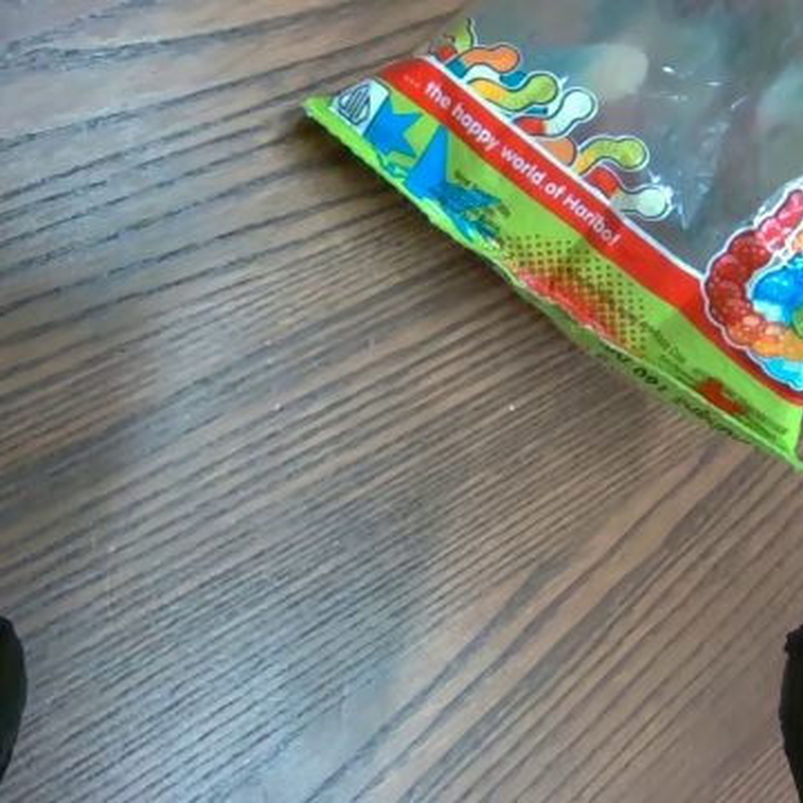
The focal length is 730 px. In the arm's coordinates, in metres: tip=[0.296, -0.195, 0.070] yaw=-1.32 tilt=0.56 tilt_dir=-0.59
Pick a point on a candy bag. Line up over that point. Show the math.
Candy bag: pixel (663, 148)
Where the gripper would land: (241, 516)
Gap right in the picture ≈ 0.077 m
Gap up in the picture ≈ 0.083 m
Picture right, in the arm's axes = (cos(yaw), sin(yaw)) = (cos(-1.32), sin(-1.32)) = (0.248, -0.969)
Picture up, in the arm's axes = (-sin(yaw), cos(yaw)) = (0.969, 0.248)
Move = gap right × picture right + gap up × picture up = 0.077 × (0.248, -0.969) + 0.083 × (0.969, 0.248) = (0.100, -0.054) m
New position = tip + move = (0.296, -0.195) + (0.100, -0.054) = (0.396, -0.249) m
Length of the move = √(0.100² + (-0.054)²) = 0.114 m
Lined up before the move (within 0.02 m)? 0.114 ≥ 0.02, so no
